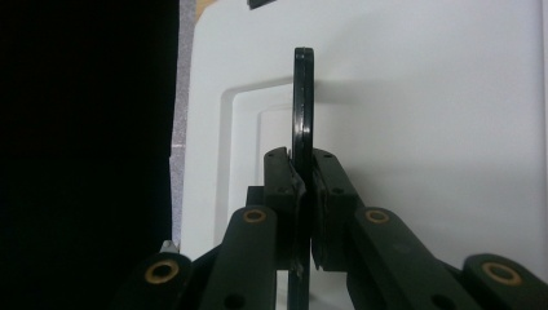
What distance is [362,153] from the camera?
17.5 cm

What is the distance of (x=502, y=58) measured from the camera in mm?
137

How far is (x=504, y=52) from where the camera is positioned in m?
0.137

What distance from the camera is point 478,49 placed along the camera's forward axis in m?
0.142

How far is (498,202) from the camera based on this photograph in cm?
13.5

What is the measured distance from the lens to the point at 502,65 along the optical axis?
0.448ft

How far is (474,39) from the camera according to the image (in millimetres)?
143

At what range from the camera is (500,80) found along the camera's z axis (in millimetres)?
137
